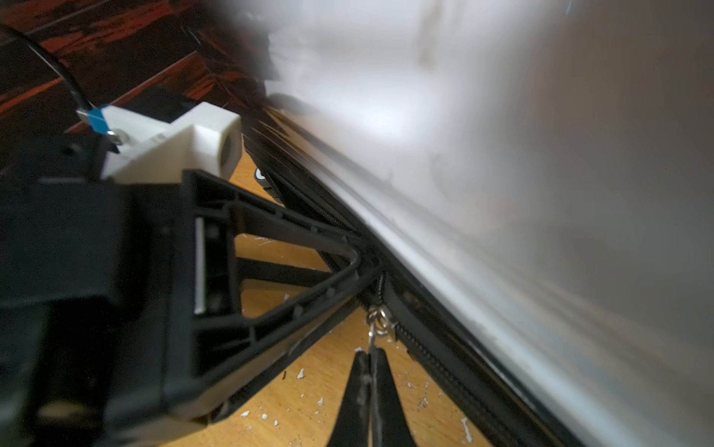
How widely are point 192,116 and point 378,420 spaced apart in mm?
134

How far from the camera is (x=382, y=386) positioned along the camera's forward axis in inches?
2.79

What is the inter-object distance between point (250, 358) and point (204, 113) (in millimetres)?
103

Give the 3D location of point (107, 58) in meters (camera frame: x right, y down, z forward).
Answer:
(-0.451, -0.275, 0.451)

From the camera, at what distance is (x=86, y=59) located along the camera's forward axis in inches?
16.92

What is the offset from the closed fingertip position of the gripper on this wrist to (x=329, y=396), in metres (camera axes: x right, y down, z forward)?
(-0.022, 0.077, 0.101)

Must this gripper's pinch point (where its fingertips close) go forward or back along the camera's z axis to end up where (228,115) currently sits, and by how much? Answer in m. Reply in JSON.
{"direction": "forward", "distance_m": 0.022}

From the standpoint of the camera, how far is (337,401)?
19.2cm

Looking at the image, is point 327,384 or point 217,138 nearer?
point 217,138

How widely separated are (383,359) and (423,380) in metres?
0.125

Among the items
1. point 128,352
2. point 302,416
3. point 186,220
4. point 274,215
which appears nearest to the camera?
point 128,352

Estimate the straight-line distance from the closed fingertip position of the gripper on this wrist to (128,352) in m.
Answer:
0.070

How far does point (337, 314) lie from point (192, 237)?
2.47 inches

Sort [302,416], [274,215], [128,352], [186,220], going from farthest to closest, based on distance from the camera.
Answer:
[302,416], [274,215], [186,220], [128,352]

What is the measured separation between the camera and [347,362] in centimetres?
20.7

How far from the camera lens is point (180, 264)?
0.079 m

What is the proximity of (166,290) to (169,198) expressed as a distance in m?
0.031

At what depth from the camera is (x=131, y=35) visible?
472mm

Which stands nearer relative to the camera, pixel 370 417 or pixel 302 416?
pixel 370 417

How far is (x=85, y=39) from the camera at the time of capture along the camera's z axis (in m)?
0.426

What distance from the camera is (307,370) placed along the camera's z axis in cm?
21.3

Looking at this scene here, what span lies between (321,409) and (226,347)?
0.505 feet

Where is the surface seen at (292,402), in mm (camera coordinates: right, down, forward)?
(-53, 136, 202)

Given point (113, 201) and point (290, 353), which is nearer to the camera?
point (113, 201)

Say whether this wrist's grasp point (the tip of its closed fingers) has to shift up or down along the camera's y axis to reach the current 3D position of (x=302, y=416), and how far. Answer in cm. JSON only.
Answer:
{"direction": "down", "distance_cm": 9.0}

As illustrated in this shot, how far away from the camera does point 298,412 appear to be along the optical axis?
0.196 meters

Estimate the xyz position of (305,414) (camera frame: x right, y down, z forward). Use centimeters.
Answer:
(-4.0, 13.9, 19.4)
